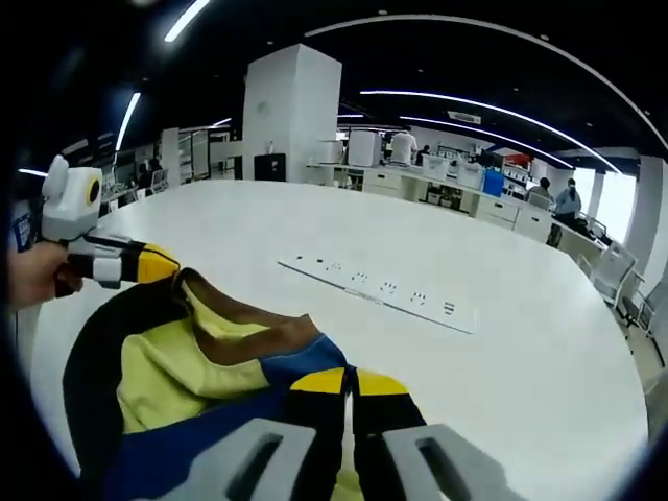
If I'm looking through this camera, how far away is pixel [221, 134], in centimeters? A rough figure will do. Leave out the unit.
496
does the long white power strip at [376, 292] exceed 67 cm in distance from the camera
No.
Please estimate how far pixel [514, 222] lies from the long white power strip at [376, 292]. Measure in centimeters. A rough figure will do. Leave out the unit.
199
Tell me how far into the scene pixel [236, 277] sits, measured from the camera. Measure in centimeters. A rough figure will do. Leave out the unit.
29
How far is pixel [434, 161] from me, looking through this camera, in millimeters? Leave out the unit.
1767
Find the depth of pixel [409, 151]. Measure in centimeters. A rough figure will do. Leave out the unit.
360
